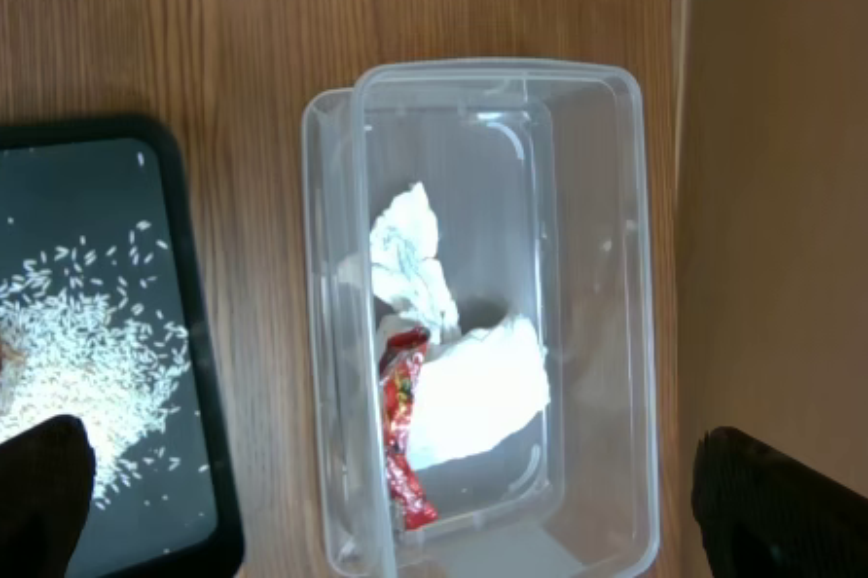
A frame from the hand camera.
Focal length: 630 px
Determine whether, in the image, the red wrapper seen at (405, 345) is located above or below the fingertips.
The red wrapper seen at (405, 345) appears above the fingertips in the image.
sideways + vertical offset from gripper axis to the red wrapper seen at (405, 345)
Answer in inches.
Go 0.2 inches to the right and 6.2 inches down.
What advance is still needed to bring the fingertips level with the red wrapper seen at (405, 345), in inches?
Approximately 9.5 inches.
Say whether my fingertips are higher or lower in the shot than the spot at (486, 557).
In the shot, the fingertips appear higher than the spot at (486, 557).
